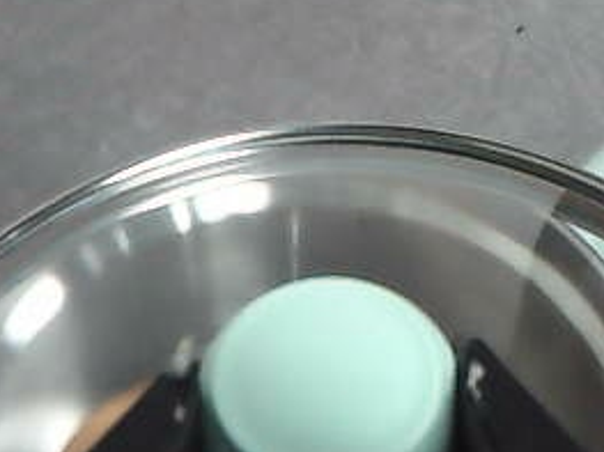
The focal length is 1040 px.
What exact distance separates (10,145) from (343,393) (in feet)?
1.257

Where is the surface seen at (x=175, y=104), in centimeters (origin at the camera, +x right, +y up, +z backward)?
(-5.9, 5.7, -48.7)

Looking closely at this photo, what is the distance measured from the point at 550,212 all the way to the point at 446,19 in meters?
0.346

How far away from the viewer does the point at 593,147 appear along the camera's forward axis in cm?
46.3

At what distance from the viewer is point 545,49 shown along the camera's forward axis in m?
0.508

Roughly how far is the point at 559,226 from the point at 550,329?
0.065 ft

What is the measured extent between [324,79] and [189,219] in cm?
30.7

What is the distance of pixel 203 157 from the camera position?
0.656ft

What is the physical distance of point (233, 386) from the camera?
0.115m

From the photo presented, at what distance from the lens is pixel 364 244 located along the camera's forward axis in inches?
7.94

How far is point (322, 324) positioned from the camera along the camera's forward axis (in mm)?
121

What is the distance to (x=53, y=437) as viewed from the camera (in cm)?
18.4

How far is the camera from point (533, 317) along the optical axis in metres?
0.200

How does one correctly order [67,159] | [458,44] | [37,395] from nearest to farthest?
[37,395]
[67,159]
[458,44]

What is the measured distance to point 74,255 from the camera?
7.56 inches

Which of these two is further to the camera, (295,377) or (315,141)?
(315,141)

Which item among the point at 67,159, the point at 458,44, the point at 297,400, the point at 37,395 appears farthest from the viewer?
the point at 458,44

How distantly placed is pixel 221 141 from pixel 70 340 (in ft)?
0.151

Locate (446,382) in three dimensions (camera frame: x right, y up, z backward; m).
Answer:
(0.016, -0.017, -0.115)

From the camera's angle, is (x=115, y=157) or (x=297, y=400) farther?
(x=115, y=157)

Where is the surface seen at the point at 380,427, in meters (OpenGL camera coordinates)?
(0.008, -0.021, -0.111)

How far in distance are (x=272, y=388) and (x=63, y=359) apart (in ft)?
0.274
